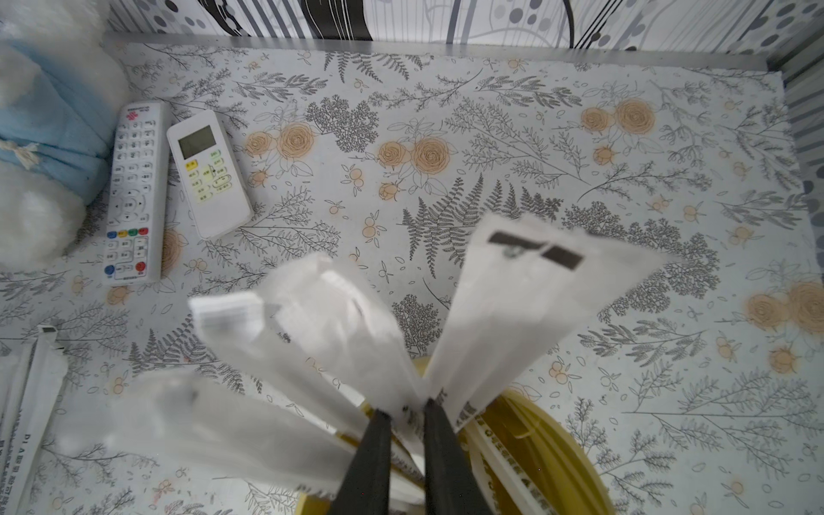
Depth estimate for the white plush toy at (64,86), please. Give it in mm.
Maybe 246 millimeters.
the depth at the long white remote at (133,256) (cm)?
Around 27.4 centimeters.
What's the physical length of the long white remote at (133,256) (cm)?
I'd guess 17.9 centimeters.
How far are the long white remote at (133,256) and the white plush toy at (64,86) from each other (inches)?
About 5.6 inches apart.
